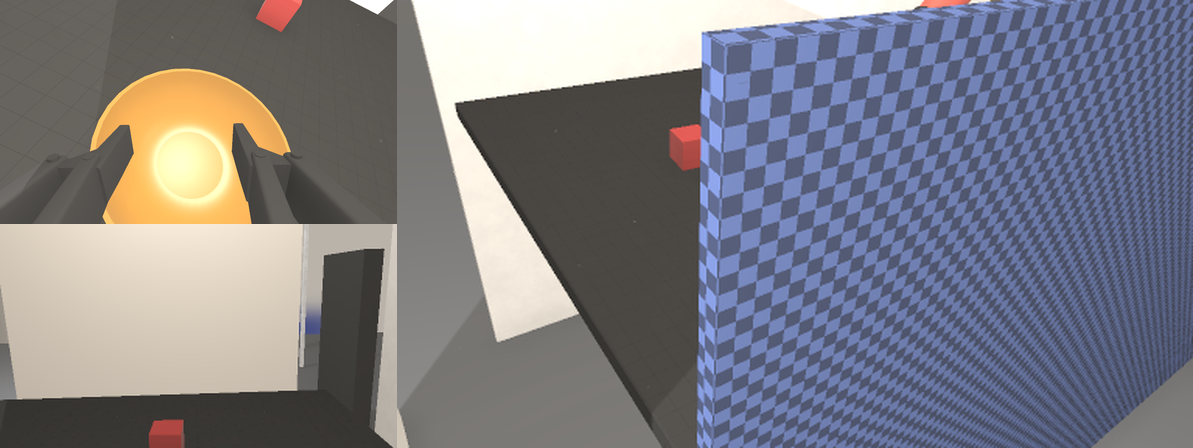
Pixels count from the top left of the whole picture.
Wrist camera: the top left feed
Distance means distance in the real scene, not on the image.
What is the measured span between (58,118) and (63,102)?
0.052ft

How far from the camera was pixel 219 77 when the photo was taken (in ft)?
0.620

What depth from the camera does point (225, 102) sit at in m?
0.200

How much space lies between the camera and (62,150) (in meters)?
0.162

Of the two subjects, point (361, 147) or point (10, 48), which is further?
point (361, 147)

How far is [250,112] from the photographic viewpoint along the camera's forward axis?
0.634ft

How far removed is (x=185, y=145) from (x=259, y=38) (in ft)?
0.728

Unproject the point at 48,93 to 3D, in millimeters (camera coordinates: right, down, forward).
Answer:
(-136, -17, 182)

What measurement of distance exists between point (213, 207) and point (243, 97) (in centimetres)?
10.1

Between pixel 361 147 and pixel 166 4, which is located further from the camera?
pixel 166 4

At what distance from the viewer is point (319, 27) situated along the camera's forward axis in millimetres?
390

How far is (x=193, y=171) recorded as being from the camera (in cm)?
17.7

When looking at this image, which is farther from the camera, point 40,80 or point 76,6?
point 76,6

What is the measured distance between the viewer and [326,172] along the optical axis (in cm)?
22.1

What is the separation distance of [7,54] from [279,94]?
0.296m

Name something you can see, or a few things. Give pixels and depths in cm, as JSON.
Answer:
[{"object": "bowl", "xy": [184, 148], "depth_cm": 18.6}, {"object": "block", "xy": [278, 12], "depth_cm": 32.3}]

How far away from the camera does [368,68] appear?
36.1 cm

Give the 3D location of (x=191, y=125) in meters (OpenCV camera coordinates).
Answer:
(-0.006, 0.013, 0.200)
